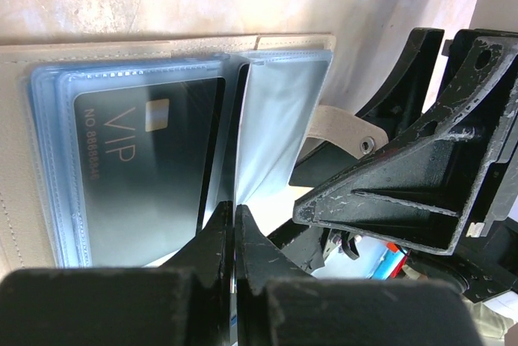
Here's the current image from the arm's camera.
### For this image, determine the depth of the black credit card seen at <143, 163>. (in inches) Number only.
5.0

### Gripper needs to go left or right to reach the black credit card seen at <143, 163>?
left

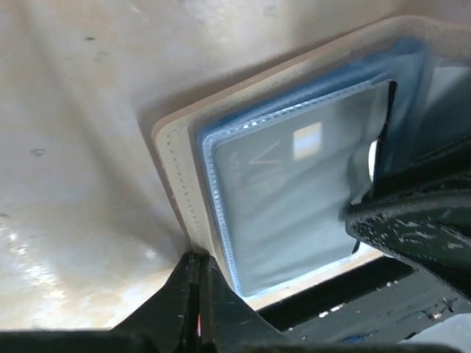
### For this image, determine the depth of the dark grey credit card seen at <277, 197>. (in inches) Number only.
5.1

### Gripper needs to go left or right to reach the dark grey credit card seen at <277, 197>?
right

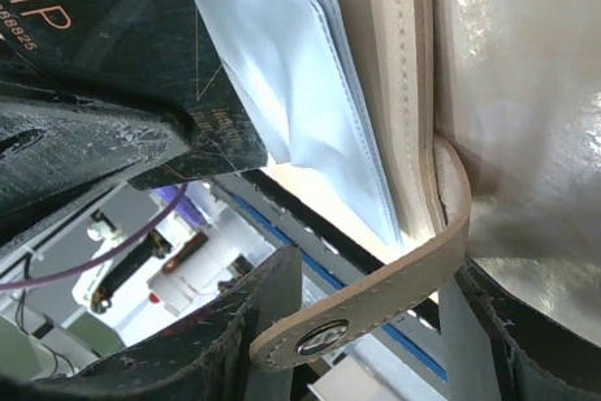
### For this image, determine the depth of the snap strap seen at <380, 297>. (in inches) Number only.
3.8

